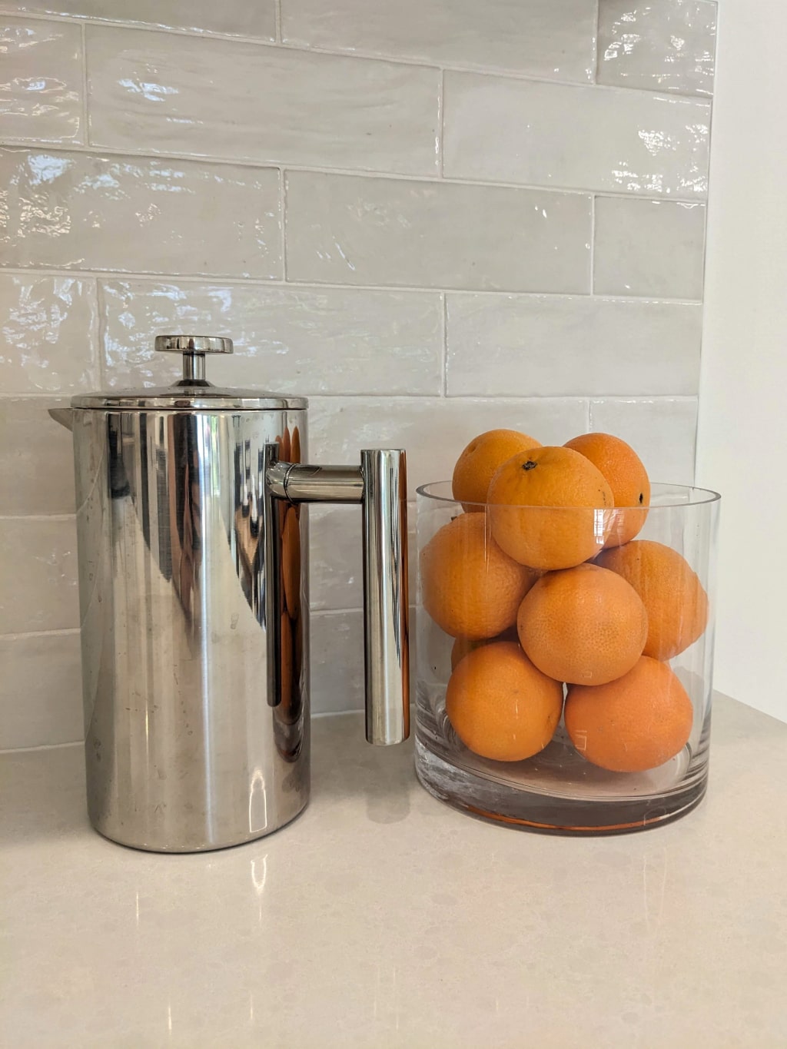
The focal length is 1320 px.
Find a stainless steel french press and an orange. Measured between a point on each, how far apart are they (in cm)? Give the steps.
Stainless steel french press: at (215, 604), depth: about 62.3 cm
Orange: at (631, 718), depth: about 63.8 cm
Difference across the image: about 20.7 cm
Depth difference = 63.8 - 62.3 = 1.5 cm
Total distance = sqrt(difference across the image^2 + depth difference^2) = sqrt(20.7^2 + 1.5^2) = 20.8 cm
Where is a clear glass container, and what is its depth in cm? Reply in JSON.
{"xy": [589, 632], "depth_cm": 62.1}
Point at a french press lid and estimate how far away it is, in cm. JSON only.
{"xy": [189, 385], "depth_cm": 62.7}
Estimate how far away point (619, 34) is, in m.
0.831
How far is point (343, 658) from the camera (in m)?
0.831
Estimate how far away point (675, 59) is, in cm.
84.8
